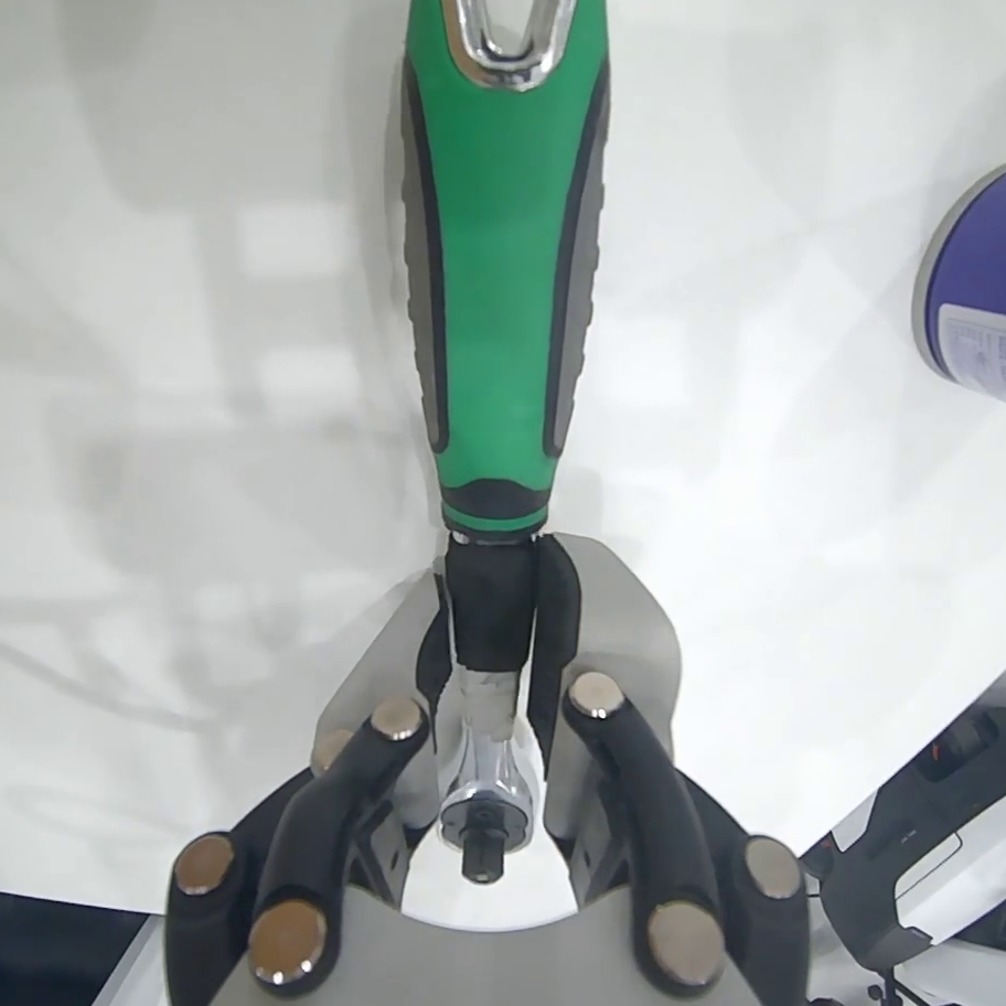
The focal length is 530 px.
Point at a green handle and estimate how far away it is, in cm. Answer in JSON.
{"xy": [500, 152], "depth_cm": 5.9}
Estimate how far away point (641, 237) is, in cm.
9.6
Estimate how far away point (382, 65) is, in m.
0.080
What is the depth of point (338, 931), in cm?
5.7
